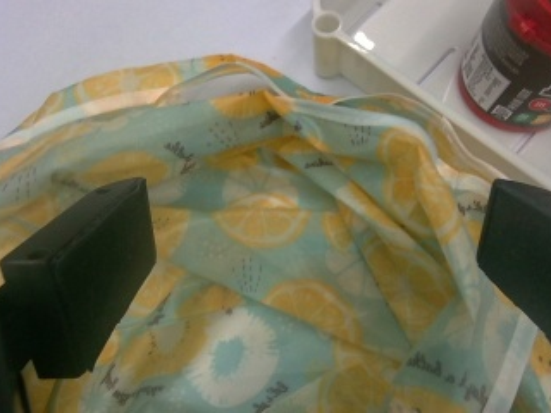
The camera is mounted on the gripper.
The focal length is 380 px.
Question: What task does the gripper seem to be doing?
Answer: It seems to be reaching for or handling the citrus-print fabric item.

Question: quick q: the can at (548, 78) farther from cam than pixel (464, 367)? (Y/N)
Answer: Y

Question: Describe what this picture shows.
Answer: Two dark gripper fingers are over a crumpled teal fabric item with a yellow citrus print, next to a white tray holding a red and black container on a pale surface.

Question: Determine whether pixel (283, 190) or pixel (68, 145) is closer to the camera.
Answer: Pixel (68, 145) is in front.

